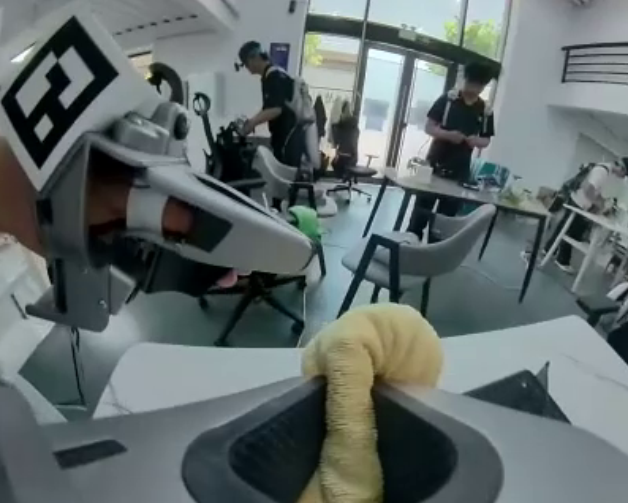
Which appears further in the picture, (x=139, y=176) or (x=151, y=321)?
(x=151, y=321)

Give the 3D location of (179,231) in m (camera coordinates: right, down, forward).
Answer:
(-0.068, -0.010, 0.115)

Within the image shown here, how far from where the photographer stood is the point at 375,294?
1.463 meters

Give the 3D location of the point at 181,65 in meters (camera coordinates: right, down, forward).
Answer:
(-2.222, -2.959, 3.135)

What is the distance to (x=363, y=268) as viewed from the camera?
909mm

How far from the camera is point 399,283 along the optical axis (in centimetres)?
84.0

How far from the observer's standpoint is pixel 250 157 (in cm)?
194.8

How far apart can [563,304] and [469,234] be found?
1.908m

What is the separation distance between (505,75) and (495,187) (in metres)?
3.713

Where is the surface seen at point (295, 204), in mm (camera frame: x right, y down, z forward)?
(-118, -285, 1457)

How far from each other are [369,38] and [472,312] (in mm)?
4310

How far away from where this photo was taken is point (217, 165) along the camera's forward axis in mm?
1957

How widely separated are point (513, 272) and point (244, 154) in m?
2.727

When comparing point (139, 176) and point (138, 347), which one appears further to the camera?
point (138, 347)

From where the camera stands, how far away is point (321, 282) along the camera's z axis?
165.5 centimetres

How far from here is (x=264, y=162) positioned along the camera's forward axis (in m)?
1.458

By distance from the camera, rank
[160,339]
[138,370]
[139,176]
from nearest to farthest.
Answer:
[139,176], [138,370], [160,339]

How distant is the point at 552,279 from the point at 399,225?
2125 millimetres

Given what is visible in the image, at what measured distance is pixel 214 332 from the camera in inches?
49.91

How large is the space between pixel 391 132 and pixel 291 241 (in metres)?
4.465

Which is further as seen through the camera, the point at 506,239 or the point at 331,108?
the point at 331,108

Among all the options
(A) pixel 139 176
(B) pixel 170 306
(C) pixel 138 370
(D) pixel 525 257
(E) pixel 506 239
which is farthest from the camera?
(E) pixel 506 239

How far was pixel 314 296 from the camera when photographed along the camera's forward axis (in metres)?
1.523
